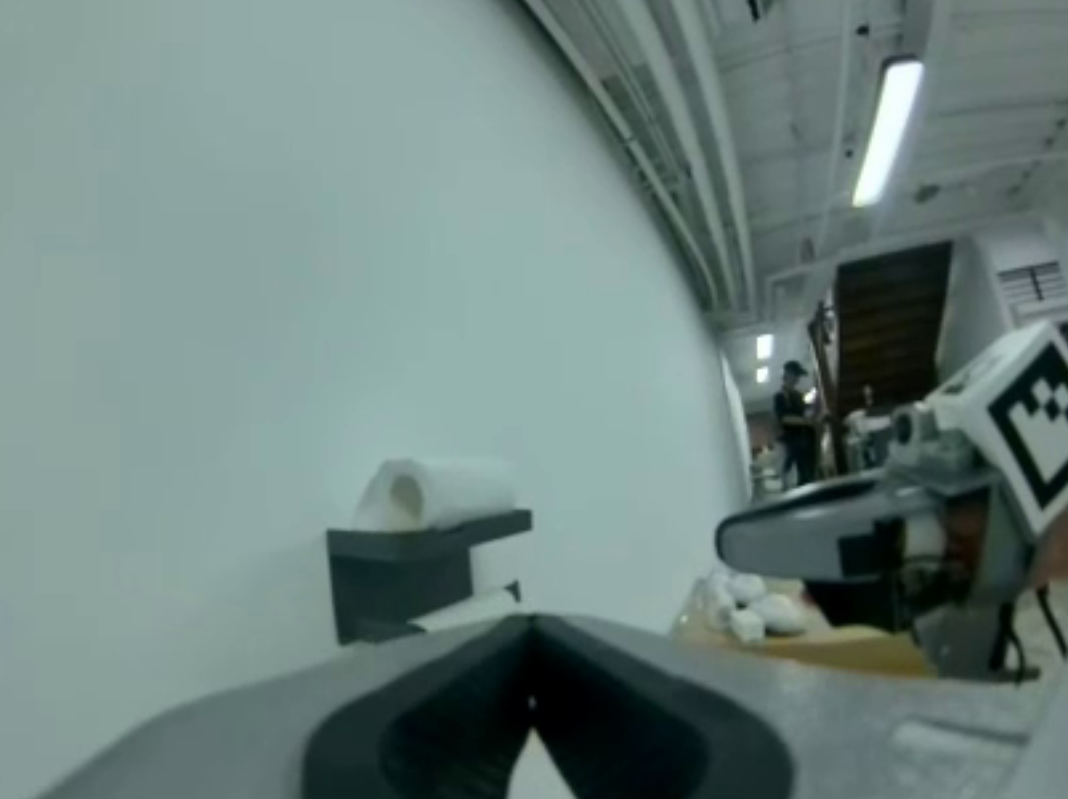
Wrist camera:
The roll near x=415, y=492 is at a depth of 28.7 centimeters.
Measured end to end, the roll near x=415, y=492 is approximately 12.5 centimeters.
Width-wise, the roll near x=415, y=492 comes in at 4.7 centimeters.
